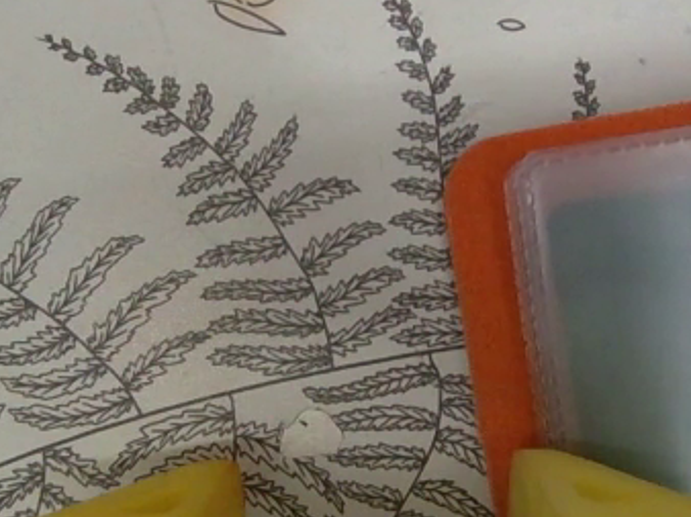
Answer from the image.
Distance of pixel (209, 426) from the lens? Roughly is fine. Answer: It's roughly 10 centimeters from the lens.
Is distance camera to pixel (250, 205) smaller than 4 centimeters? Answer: no
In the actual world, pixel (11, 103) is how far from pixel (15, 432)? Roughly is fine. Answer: Around 4 centimeters.
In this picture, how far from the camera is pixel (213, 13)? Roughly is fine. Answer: That's 10 centimeters.
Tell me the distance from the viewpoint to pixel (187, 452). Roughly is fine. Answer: That's 10 centimeters.
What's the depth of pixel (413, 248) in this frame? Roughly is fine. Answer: Estimated at 10 centimeters.
